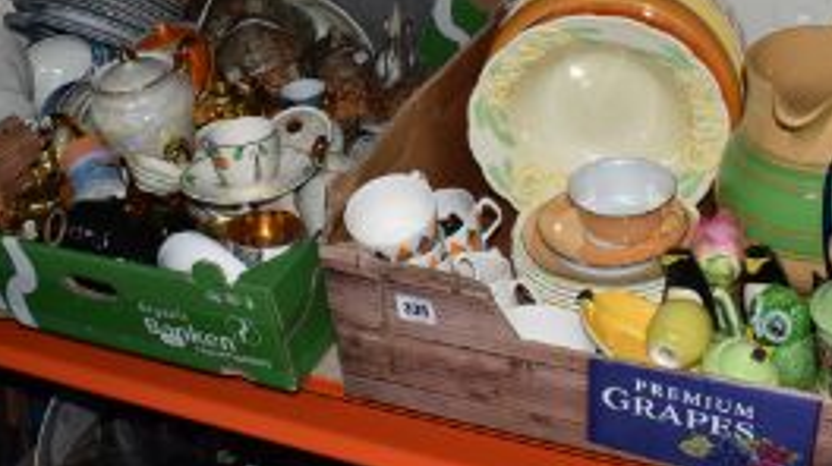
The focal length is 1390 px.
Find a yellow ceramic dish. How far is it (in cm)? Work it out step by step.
Position in the image: (594, 108)
Edge pixels: (468, 111), (726, 105)
Span in the image = sqrt((726 - 468)**2 + (111 - 105)**2) = 258 px
True span ~ 23.3 cm
Distance = focal length * true span / span in the image = 1390 * 23.3 / 258 = 125.5 cm
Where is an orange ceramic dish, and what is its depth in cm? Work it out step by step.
Position in the image: (631, 11)
Edge pixels: (521, 1), (735, 67)
Span in the image = sqrt((735 - 521)**2 + (67 - 1)**2) = 224 px
True span ~ 19.6 cm
Distance = focal length * true span / span in the image = 1390 * 19.6 / 224 = 121.6 cm
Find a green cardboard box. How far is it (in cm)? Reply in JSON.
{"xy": [159, 303], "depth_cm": 119.0}
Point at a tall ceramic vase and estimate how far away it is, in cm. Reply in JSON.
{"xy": [817, 133], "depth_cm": 109.9}
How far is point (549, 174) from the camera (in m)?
1.265
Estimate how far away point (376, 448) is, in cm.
118.5
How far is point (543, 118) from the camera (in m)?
1.266
